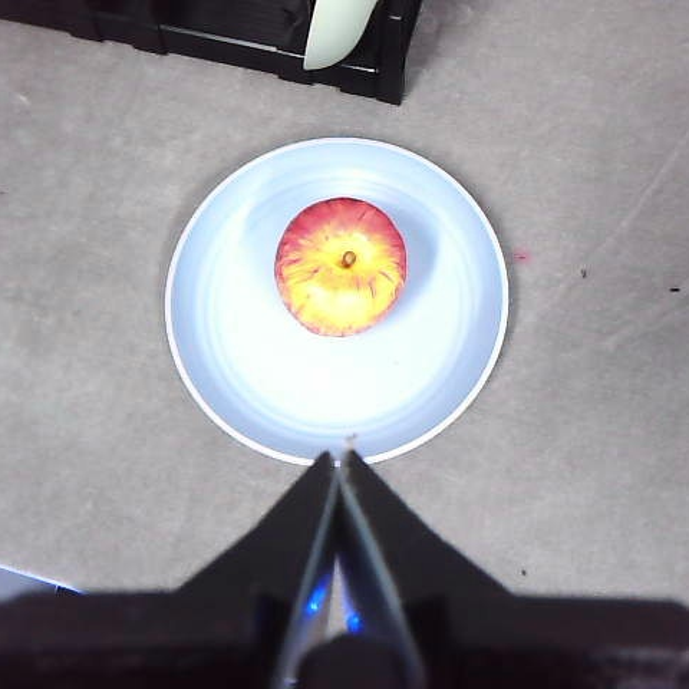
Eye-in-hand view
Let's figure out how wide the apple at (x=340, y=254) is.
7 centimeters.
